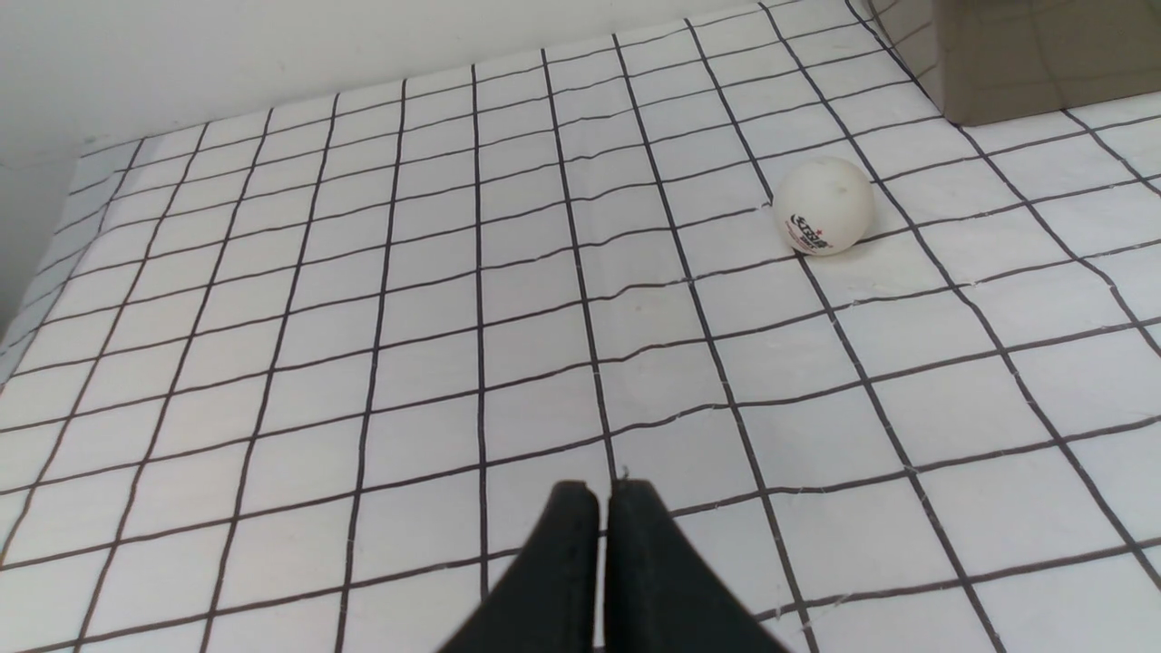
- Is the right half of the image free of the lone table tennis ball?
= no
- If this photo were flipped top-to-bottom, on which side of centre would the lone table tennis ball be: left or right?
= right
